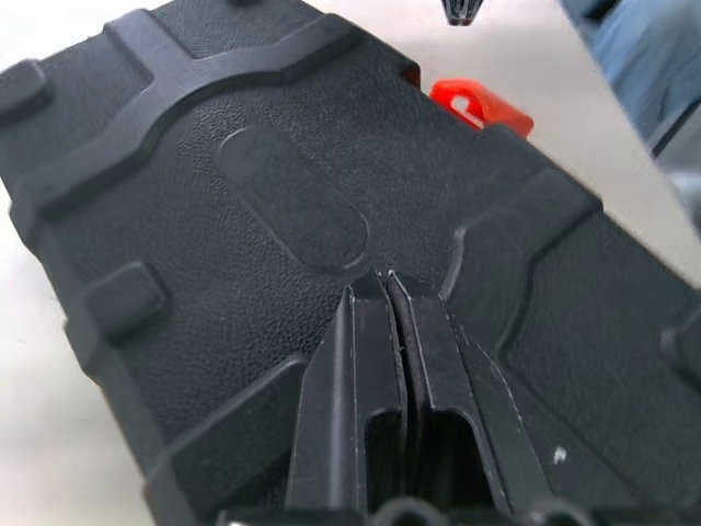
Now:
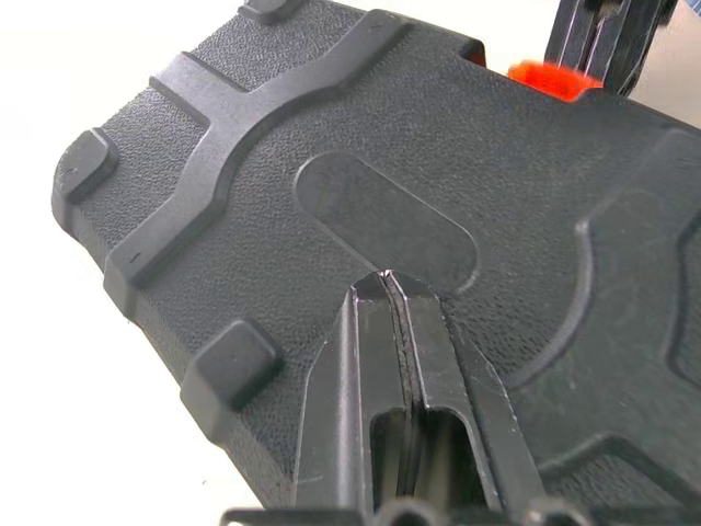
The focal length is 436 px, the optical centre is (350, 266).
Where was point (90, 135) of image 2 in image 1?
[29, 67]
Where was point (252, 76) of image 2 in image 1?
[206, 46]
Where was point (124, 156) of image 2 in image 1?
[60, 93]
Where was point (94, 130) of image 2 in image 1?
[35, 63]
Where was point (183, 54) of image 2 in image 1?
[143, 11]
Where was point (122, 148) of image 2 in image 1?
[59, 85]
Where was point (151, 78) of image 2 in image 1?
[106, 25]
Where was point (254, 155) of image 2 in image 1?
[189, 117]
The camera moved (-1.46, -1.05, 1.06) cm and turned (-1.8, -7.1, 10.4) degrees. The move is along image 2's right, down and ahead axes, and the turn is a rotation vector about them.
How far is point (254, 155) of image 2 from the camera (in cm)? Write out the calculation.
Match in image 1: (189, 117)
Lens distortion: small
With the camera's turn undone = (189, 117) rotated by (1.8, 7.1, -10.4) degrees = (222, 134)
Parallax in x = 222 − 254 = -32 px
Pixels from centre = 222 − 350 = -128 px
Depth = (focal length × move right − pixels from centre × move ahead) ÷ parallax = (436 × (-1.46) − (-128) × 1.06) ÷ (-32) = (-636.56 − (-135.68)) ÷ (-32) = -500.88 ÷ (-32) = 15.7 cm
